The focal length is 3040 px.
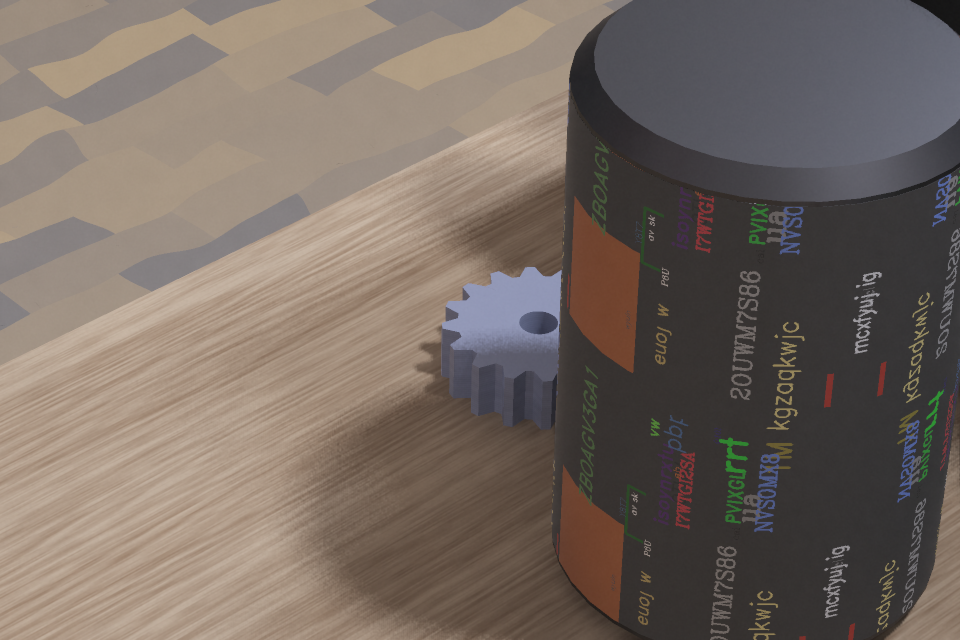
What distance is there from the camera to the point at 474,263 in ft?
2.188

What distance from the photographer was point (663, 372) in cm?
52.6

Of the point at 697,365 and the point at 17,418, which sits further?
the point at 17,418

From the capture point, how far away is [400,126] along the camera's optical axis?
217.0 cm

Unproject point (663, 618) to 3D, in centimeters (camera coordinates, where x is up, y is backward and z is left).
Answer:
(-5.5, -55.7, -3.4)

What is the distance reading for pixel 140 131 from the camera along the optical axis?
2.158 m

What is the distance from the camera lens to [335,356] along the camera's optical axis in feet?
2.095

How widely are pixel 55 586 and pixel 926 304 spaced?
17.5 centimetres

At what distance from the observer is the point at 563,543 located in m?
0.574

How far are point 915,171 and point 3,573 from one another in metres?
0.195

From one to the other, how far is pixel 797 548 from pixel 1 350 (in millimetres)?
1450

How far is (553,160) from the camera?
0.701 m

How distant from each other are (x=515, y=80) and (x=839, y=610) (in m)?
1.685

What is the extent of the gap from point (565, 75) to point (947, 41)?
5.586 feet

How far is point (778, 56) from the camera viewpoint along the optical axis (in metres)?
0.527

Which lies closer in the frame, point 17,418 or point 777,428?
point 777,428

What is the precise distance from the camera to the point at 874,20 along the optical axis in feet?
1.764

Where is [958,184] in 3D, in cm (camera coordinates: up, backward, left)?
(2.3, -51.1, -8.0)

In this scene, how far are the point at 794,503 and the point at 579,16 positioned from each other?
178.3 centimetres

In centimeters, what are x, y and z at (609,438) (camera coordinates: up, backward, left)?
(-2.1, -54.4, -2.3)
